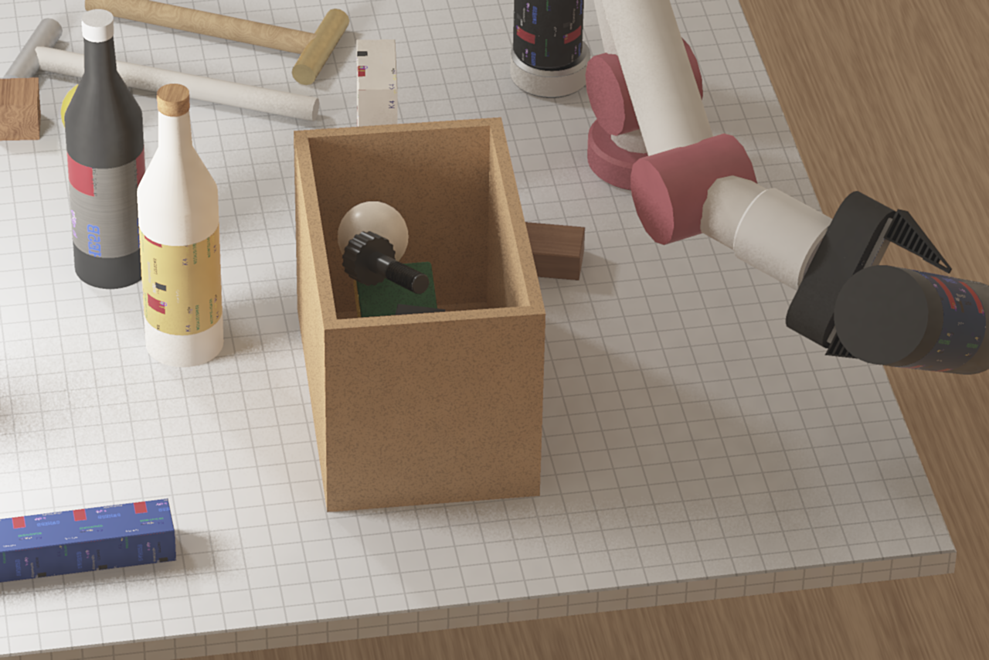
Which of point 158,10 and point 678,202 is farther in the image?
point 158,10

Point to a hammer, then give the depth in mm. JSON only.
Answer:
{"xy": [155, 77], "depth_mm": 4041}

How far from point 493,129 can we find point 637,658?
0.888 m

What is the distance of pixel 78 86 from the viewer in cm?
368.6

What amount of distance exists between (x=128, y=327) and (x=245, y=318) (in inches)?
4.53

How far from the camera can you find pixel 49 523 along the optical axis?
11.406 feet

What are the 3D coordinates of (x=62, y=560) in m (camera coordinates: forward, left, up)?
(3.468, 0.392, -0.209)

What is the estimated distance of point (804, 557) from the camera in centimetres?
351.4

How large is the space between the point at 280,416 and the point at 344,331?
0.262 metres

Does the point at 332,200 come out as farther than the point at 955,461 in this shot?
No

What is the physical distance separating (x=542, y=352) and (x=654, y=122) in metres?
0.302

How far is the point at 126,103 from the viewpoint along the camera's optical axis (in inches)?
145.13

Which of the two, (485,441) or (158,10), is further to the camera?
(158,10)

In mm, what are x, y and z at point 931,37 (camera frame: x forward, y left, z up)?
(5267, -602, 403)

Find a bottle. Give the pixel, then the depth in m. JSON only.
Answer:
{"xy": [180, 243], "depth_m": 3.612}

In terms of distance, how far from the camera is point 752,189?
356.5 cm

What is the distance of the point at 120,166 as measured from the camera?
12.166 feet

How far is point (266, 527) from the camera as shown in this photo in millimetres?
3534

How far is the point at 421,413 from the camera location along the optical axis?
3.490 m
